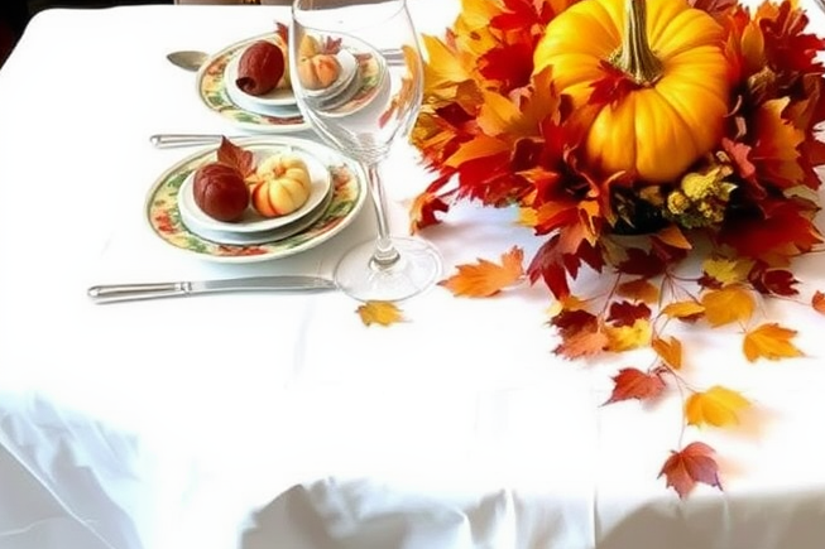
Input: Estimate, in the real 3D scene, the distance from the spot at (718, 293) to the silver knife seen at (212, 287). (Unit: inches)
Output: ~14.1 in
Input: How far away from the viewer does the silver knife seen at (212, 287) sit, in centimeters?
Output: ~171.3 cm
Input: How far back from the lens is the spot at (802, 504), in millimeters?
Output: ~1594 mm
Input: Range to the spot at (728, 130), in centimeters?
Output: ~169.0 cm
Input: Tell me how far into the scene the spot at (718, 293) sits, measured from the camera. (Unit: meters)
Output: ~1.694 m
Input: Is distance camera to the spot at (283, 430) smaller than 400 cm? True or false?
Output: True
